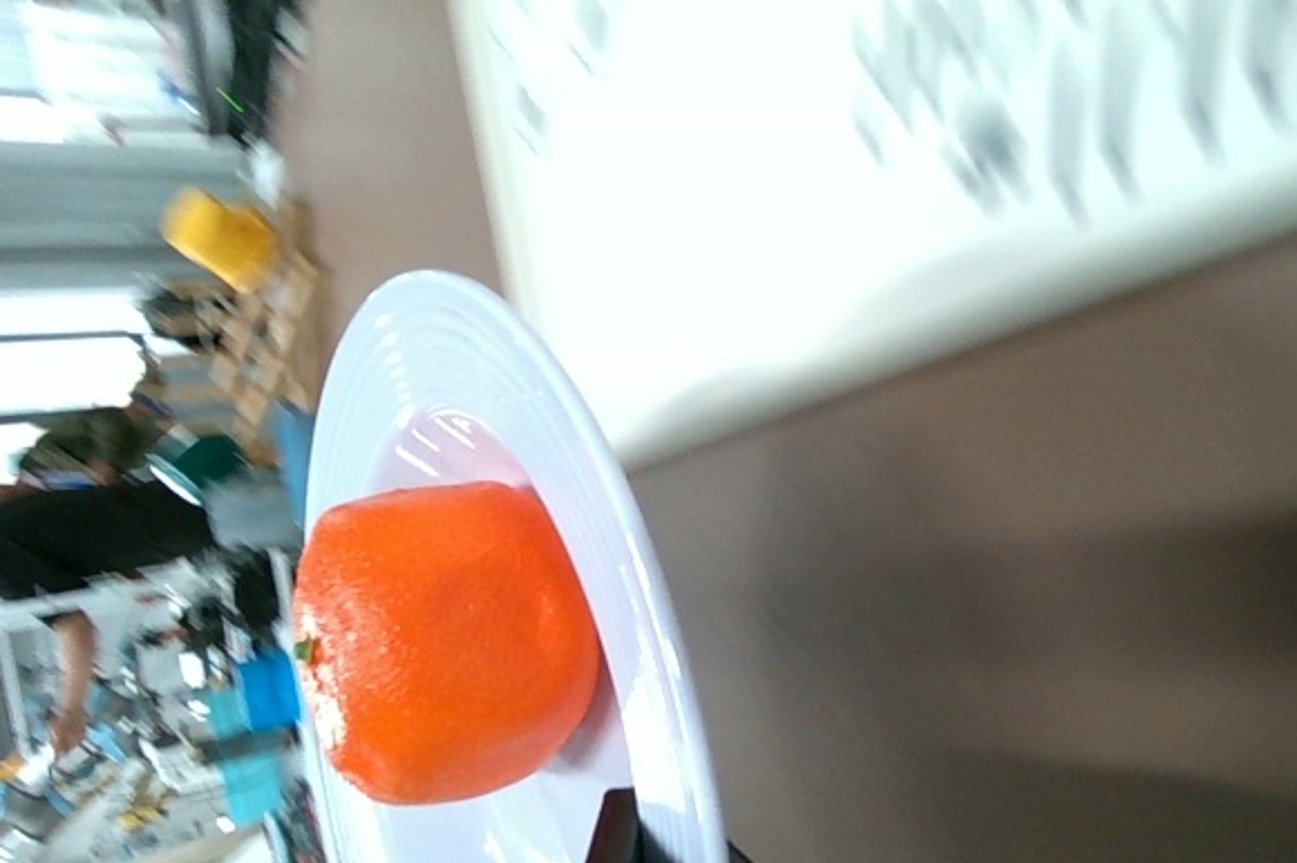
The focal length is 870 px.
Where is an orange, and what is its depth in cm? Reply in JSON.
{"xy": [450, 651], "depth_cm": 17.2}
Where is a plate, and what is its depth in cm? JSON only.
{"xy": [443, 392], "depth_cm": 18.8}
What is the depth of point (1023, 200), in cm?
19.4
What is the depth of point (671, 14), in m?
0.293
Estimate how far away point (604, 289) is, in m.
0.363
